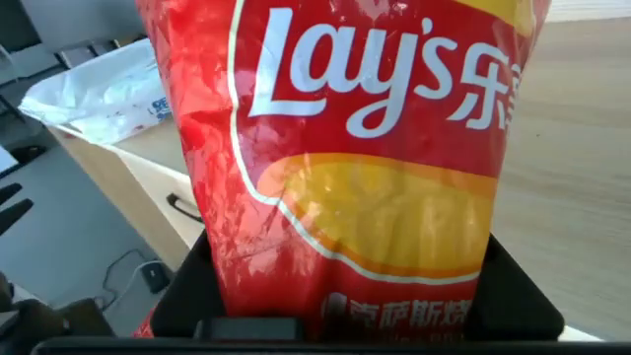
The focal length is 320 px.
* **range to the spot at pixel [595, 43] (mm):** 398
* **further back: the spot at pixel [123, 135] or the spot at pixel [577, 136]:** spot at pixel [123, 135]
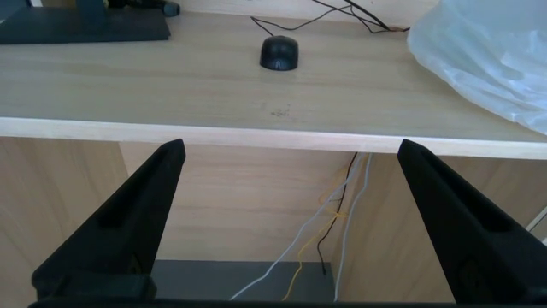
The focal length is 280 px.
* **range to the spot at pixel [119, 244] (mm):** 75
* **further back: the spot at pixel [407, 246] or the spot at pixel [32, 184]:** spot at pixel [407, 246]
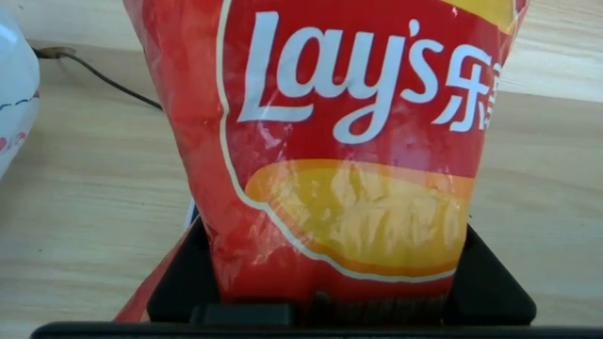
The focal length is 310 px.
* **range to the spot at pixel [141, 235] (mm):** 222
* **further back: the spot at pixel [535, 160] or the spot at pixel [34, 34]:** spot at pixel [34, 34]
